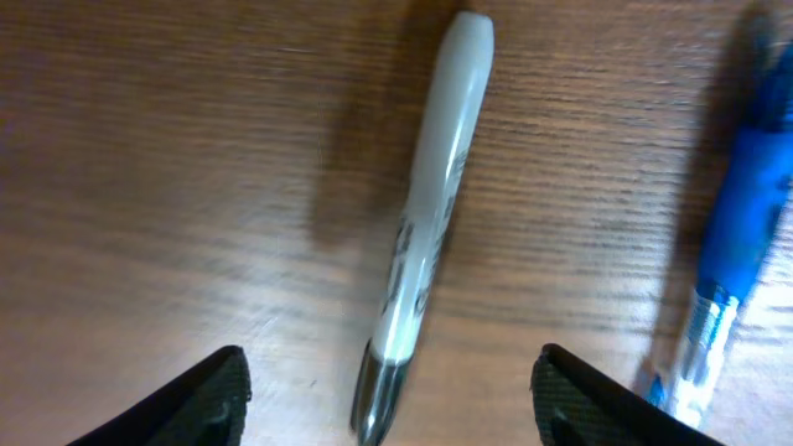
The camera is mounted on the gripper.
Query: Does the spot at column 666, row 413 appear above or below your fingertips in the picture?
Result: The spot at column 666, row 413 appears below the fingertips in the picture.
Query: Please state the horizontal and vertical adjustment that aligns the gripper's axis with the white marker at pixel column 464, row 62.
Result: It's 1.3 centimeters right and 6.6 centimeters up in the gripper's frame.
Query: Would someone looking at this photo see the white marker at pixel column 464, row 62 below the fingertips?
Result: No.
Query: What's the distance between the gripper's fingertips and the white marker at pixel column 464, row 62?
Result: Close to 6.8 centimeters.
